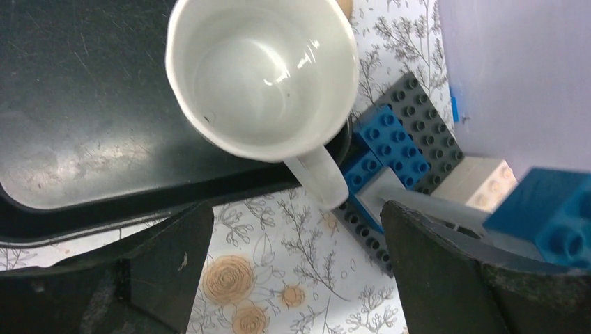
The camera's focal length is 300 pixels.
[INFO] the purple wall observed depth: 0.223 meters
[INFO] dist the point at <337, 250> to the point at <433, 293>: 0.165 meters
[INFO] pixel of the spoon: Spoon not visible
